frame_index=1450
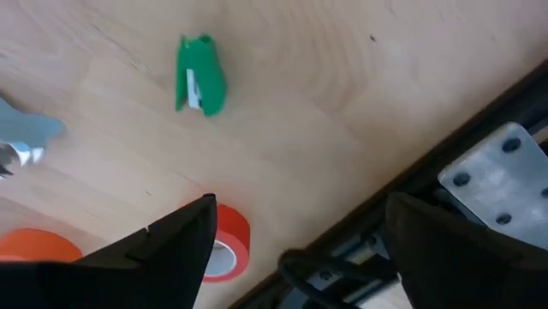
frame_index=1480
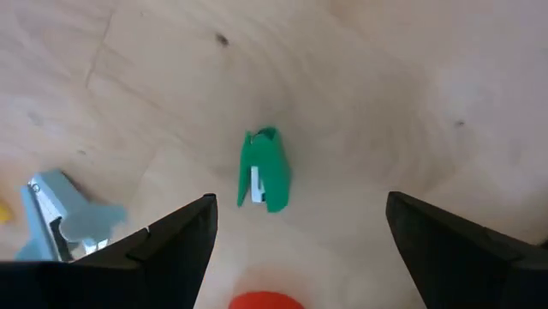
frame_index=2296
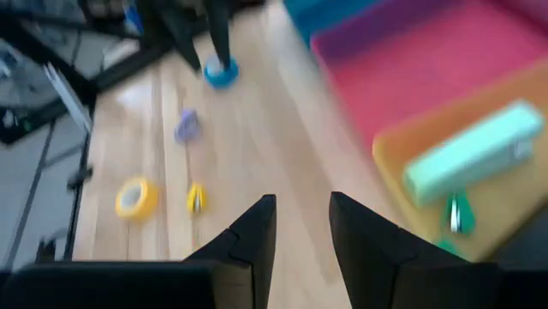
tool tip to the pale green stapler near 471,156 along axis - 4.8 inches
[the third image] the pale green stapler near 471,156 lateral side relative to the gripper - right
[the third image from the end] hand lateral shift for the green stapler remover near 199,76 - left: 1.9 inches
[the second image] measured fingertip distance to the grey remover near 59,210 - 5.2 inches
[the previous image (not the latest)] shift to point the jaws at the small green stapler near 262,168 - left: 0.6 inches / up: 0.2 inches
